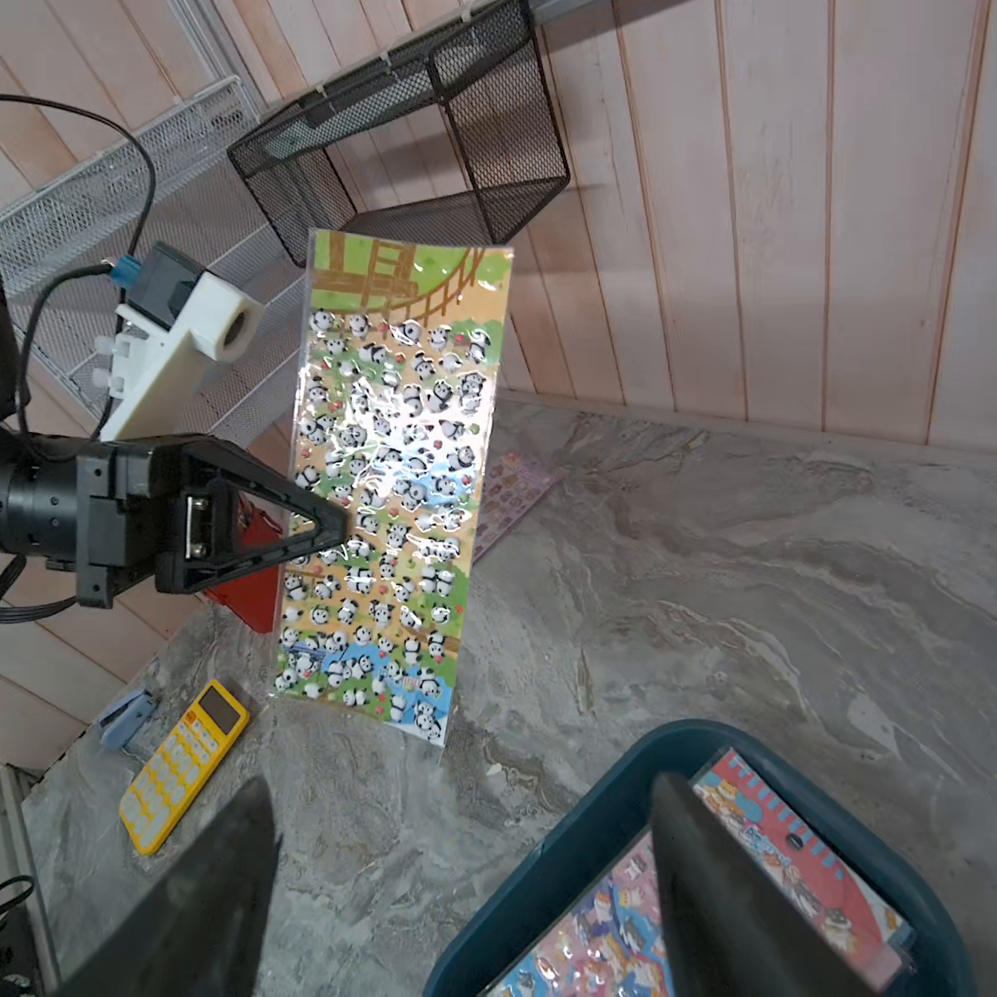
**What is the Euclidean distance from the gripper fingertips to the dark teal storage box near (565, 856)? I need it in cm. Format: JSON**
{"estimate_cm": 28.8}

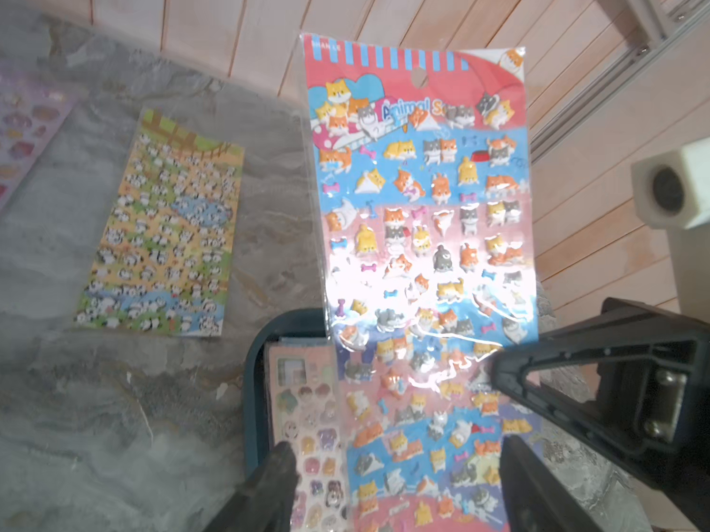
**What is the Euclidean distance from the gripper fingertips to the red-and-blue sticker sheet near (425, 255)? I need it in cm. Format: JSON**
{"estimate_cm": 6.9}

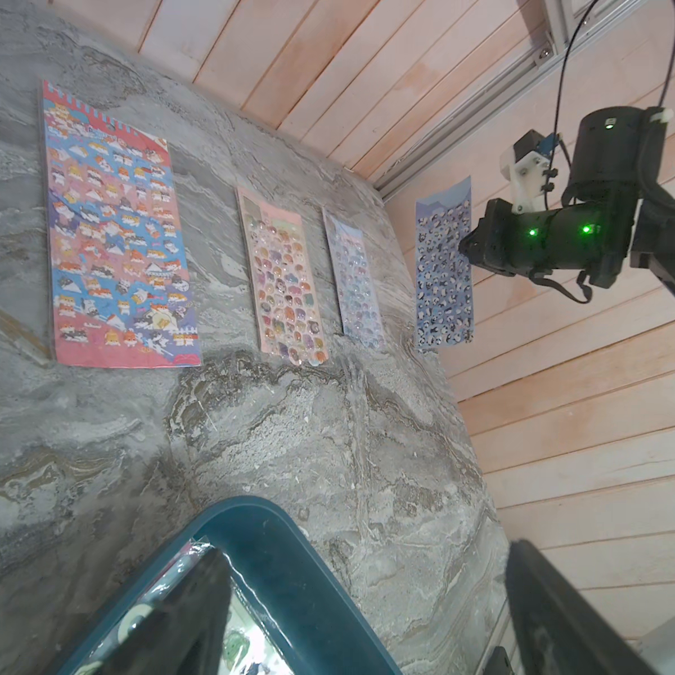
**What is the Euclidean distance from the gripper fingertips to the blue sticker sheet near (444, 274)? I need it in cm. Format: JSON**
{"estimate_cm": 40.2}

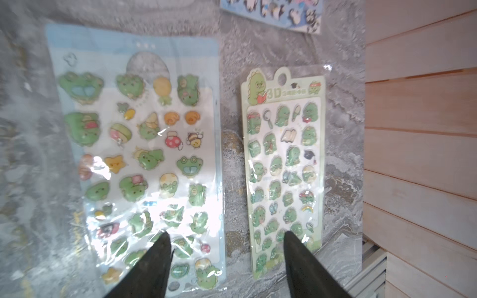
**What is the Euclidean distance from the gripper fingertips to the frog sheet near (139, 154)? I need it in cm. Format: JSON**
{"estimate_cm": 8.3}

